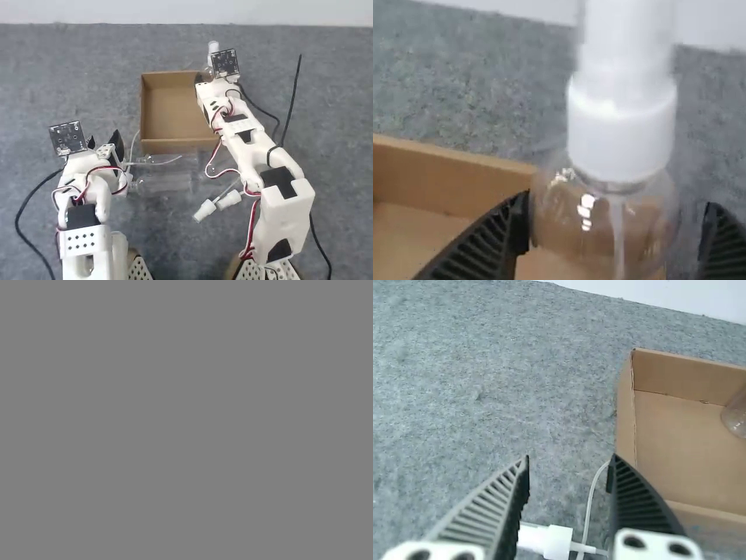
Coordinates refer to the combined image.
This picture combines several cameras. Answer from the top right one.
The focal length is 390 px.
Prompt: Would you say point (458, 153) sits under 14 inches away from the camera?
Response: yep

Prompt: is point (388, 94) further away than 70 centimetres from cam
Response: nope

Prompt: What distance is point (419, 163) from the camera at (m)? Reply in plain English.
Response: Relative to the camera, point (419, 163) sits at a depth of 0.173 metres.

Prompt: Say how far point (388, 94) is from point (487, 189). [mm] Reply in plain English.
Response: A straight line from point (388, 94) to point (487, 189) would be 133 millimetres long.

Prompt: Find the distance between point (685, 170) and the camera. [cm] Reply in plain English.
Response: Along the camera's viewing axis, point (685, 170) is 21.6 centimetres out.

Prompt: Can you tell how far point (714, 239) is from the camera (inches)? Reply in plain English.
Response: Along the camera's viewing axis, point (714, 239) is 4.0 inches out.

